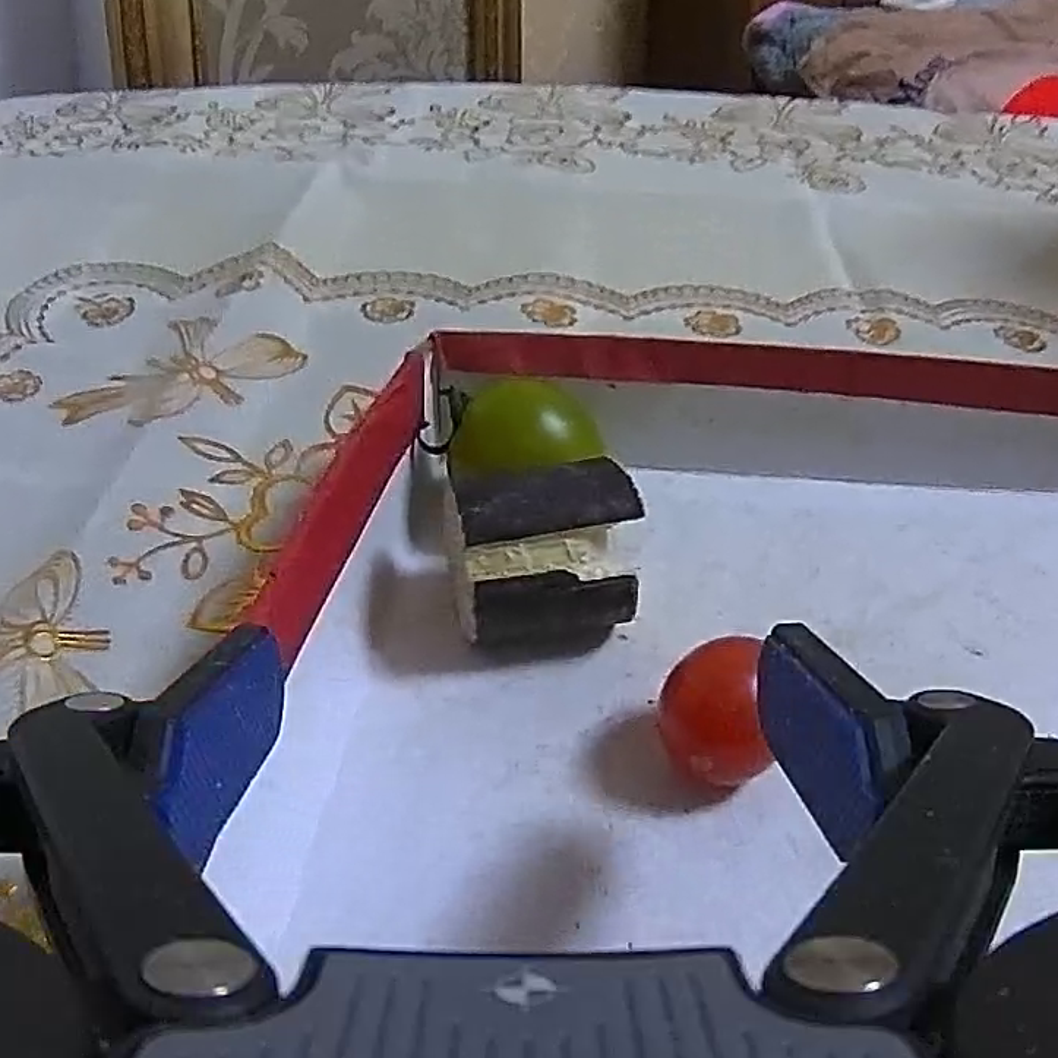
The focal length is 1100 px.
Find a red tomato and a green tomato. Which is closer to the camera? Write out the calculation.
Red tomato: at (707, 713), depth ≈ 18.3 cm
Green tomato: at (520, 422), depth ≈ 23.9 cm
Compare the depths: 18.3 < 23.9
Closer to the camera: red tomato
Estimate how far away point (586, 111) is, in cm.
55.3
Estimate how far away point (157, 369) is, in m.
0.324
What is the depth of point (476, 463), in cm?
23.6
